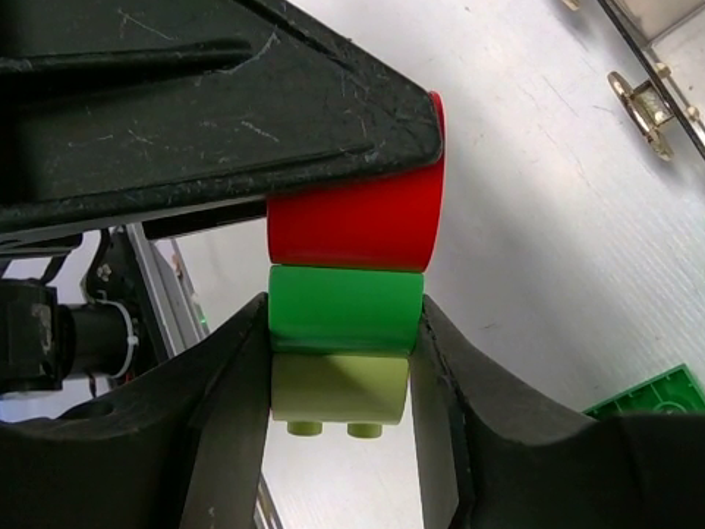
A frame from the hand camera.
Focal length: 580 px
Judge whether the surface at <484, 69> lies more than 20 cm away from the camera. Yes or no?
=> Yes.
